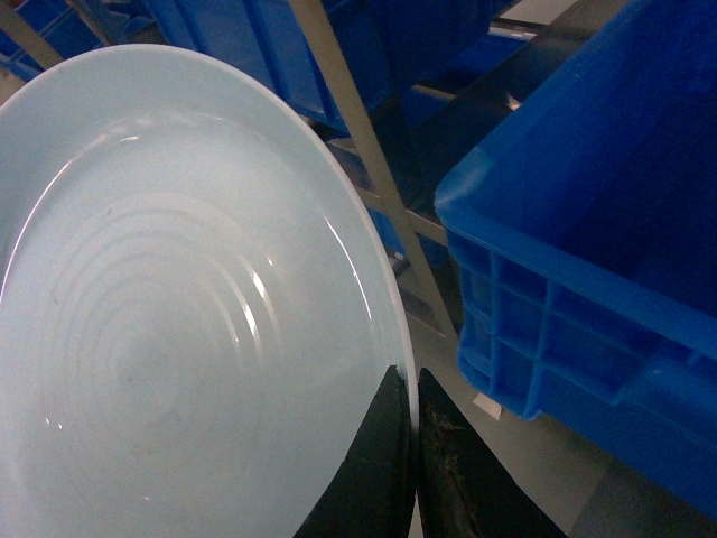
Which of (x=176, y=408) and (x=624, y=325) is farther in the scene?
(x=624, y=325)

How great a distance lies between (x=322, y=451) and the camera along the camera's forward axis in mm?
109

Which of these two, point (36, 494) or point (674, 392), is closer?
point (36, 494)

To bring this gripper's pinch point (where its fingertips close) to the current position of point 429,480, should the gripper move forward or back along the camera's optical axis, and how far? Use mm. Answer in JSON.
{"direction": "back", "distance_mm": 22}

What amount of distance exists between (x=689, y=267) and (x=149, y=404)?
0.417 meters

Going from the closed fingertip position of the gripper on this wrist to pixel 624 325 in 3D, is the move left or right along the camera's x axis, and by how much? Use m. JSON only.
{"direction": "right", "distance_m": 0.102}

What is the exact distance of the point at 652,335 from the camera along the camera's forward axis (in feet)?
0.600

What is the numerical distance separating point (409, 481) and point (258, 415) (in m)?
0.050

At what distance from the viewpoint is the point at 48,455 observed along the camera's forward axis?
141 mm

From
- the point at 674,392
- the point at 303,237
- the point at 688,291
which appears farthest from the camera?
the point at 688,291

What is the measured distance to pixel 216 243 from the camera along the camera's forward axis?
12.6 centimetres

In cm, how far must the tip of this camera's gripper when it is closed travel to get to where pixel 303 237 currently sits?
4.4

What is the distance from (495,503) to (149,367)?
0.346 ft

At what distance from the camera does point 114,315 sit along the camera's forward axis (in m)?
0.137

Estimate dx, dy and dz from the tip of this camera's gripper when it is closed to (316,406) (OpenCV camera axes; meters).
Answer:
(-0.021, 0.009, 0.011)

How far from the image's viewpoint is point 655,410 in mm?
203

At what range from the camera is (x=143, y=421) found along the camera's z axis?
0.131 meters

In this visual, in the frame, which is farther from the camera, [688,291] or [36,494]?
[688,291]

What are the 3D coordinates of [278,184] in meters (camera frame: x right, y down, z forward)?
(-0.023, -0.024, 0.116)

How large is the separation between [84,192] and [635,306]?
19.6cm

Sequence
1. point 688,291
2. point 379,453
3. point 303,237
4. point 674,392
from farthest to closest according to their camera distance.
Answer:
point 688,291, point 674,392, point 303,237, point 379,453

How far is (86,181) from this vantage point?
0.466 ft

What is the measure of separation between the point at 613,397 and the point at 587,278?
0.084m

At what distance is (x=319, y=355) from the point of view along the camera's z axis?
0.113 meters

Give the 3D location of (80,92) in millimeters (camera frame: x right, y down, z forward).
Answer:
(-82, -54, 128)

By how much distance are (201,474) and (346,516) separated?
0.077 m

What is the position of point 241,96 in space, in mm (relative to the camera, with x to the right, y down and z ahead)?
(-30, -43, 106)
